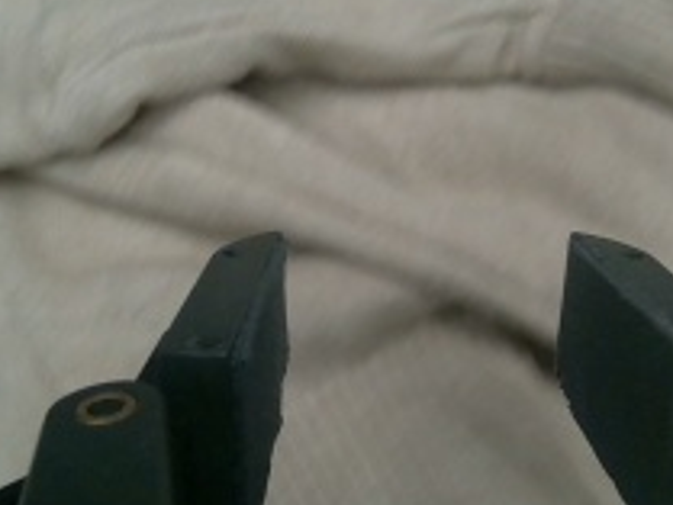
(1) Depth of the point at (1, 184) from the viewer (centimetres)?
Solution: The point at (1, 184) sits about 18.4cm away.
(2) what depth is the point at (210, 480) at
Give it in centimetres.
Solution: Roughly 7.5cm.
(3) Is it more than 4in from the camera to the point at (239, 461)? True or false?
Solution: false
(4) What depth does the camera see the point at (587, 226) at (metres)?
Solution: Looks like 0.161m.
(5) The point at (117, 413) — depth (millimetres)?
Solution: 69mm or so.
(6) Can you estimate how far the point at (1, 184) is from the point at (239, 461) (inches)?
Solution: The distance is about 5.5in.
